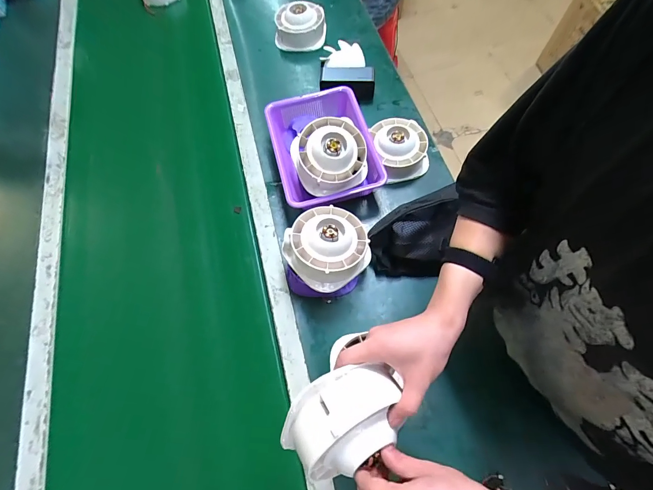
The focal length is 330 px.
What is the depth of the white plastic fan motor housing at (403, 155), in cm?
71.3
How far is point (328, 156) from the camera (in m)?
0.59
